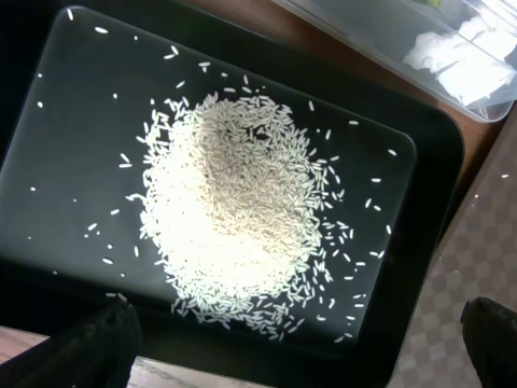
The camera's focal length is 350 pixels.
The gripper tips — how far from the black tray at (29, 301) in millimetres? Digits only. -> 190
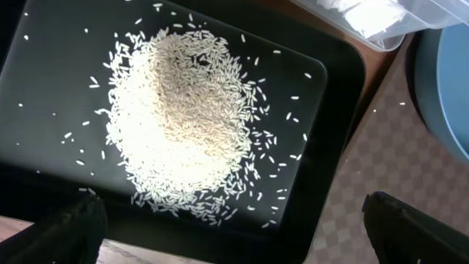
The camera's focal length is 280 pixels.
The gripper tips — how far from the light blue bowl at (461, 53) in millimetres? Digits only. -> 303
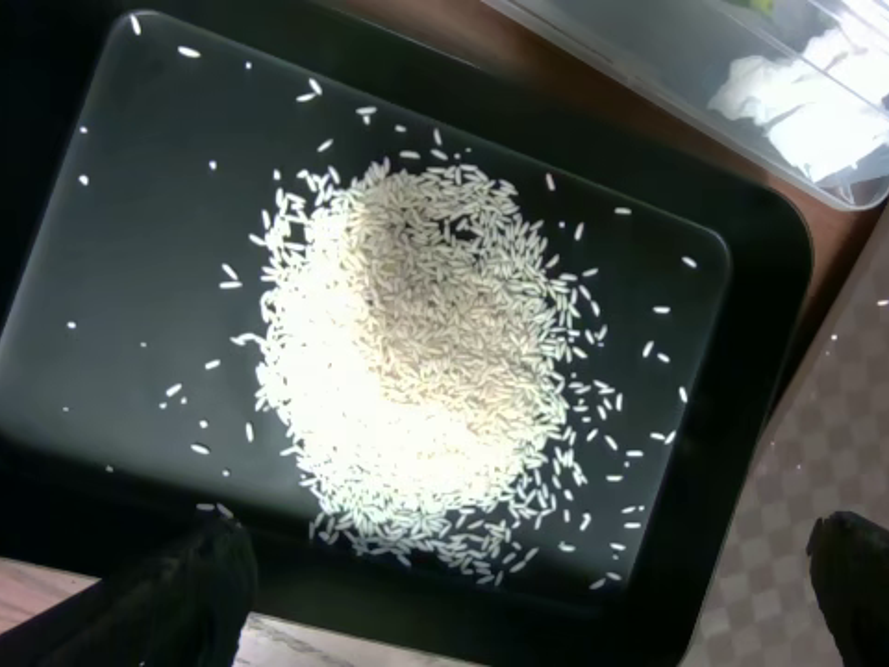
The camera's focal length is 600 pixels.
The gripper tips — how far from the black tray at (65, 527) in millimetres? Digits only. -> 187
